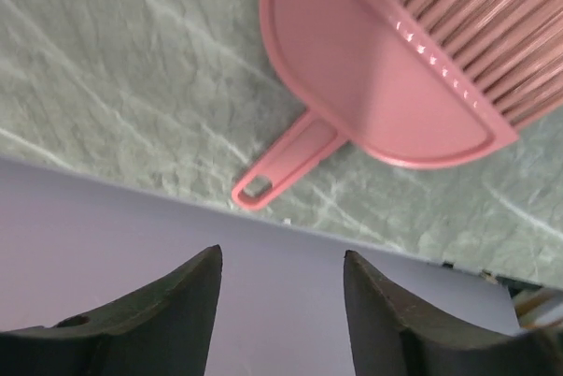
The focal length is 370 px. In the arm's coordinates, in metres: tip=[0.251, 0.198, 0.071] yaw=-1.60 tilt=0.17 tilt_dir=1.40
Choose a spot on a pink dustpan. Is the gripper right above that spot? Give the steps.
Pink dustpan: pixel (380, 89)
Where the gripper would land: (306, 166)
Error right in the picture: about 0.030 m
Error up in the picture: about 0.044 m
Picture right, in the arm's axes = (cos(yaw), sin(yaw)) = (cos(-1.60), sin(-1.60)) = (-0.029, -1.000)
Picture up, in the arm's axes = (-sin(yaw), cos(yaw)) = (1.000, -0.029)
Move = error right * picture right + error up * picture up = 0.030 * (-0.029, -1.000) + 0.044 * (1.000, -0.029) = (0.043, -0.031) m
Target = tip + move = (0.251, 0.198) + (0.043, -0.031) = (0.294, 0.167) m
Distance to move = sqrt(0.043^2 + (-0.031)^2) = 0.053 m
Lined up (within 0.02 m)? 0.053 >= 0.02, so no
